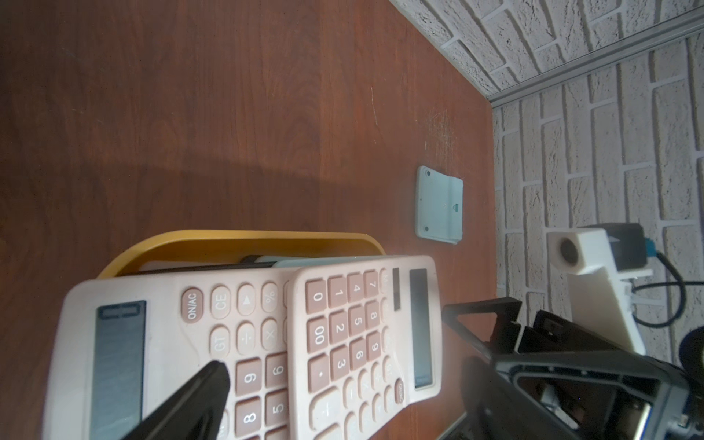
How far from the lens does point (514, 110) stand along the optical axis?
70.0 centimetres

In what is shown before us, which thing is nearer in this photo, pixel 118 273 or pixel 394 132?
pixel 118 273

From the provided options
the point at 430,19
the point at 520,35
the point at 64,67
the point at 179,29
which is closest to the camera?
the point at 64,67

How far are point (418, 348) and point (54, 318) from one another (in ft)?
0.863

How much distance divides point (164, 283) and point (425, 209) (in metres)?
0.385

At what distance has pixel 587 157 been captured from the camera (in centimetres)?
58.4

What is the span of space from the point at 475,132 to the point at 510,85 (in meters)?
0.199

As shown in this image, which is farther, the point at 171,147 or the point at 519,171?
the point at 519,171

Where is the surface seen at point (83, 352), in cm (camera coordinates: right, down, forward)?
(-11.3, 5.0, 10.6)

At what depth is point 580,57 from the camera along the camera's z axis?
1.890ft

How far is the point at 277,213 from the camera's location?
10.41 inches

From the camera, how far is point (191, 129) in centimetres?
21.6

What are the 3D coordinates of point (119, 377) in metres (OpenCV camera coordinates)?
(-0.103, 0.064, 0.112)

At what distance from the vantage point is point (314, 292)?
14.9cm

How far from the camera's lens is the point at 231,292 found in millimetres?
138

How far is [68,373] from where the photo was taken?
102 mm

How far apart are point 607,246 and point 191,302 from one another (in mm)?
301

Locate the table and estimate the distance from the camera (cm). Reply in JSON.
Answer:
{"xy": [227, 114], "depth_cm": 23.6}
